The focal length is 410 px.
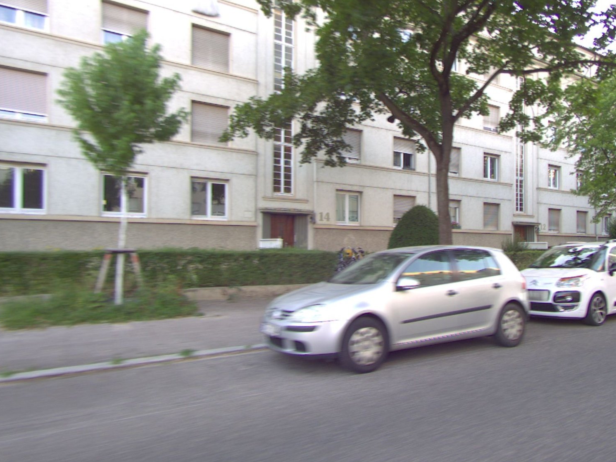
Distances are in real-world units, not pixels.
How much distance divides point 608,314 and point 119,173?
10.6m

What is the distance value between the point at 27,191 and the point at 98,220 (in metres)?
6.37

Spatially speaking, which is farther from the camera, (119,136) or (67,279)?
(67,279)

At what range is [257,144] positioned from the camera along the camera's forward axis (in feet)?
60.0

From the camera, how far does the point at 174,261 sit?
390 inches

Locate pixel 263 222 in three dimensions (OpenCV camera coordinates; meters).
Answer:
(-1.98, -0.38, 18.45)

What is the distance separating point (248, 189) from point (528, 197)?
20.2m

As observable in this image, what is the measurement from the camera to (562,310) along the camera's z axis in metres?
7.33

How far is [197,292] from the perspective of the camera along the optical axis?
987 centimetres

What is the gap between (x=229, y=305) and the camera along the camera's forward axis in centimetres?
932

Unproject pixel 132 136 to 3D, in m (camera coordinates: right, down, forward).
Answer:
(-3.47, -1.81, 8.38)

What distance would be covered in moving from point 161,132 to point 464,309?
684cm

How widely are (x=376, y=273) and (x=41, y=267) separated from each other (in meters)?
7.21

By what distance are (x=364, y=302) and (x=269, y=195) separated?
14.2 metres

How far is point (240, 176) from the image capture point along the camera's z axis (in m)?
17.8

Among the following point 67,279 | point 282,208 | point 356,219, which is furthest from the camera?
point 356,219

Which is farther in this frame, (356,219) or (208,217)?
(356,219)

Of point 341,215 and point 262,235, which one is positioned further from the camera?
point 341,215

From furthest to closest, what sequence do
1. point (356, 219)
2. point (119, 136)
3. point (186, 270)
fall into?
point (356, 219) > point (186, 270) > point (119, 136)

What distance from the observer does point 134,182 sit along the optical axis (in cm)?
2115

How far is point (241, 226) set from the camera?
17757 millimetres

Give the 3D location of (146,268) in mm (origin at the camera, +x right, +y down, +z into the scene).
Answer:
(-3677, 834, 9610)

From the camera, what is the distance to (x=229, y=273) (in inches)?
412
